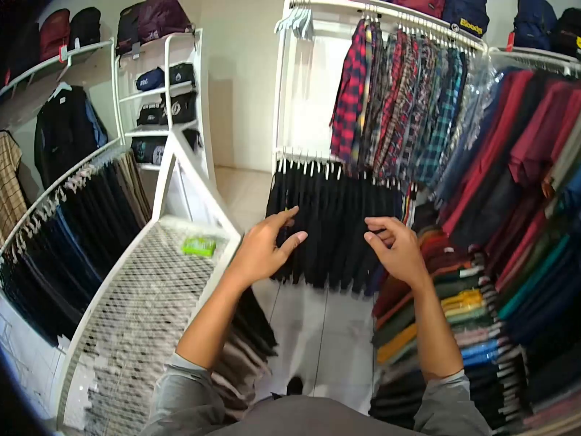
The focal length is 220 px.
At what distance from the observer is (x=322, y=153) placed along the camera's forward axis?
1303mm

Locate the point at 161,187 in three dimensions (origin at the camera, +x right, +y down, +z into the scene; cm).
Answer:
(-43.0, -9.8, 64.5)

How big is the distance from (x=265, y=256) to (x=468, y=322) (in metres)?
0.813

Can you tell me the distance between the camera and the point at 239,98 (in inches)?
95.64

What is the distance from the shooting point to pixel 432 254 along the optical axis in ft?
3.230

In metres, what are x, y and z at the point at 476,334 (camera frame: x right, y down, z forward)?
(0.661, 0.438, 0.516)

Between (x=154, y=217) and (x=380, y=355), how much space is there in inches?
56.32

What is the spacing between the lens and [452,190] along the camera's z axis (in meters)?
0.713

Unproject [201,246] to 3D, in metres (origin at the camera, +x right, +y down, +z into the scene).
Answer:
(-0.264, 0.082, 0.620)

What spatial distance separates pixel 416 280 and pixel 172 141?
2.196 ft

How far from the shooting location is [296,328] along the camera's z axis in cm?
152.3

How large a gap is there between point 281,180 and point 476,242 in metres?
1.064

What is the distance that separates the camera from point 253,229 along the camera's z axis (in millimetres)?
378

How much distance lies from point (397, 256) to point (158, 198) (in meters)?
0.730

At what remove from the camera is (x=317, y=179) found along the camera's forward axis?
129.0 cm

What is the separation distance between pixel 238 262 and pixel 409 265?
0.284m

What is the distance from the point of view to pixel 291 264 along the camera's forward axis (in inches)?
60.61

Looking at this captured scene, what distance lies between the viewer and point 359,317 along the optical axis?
1.529 m
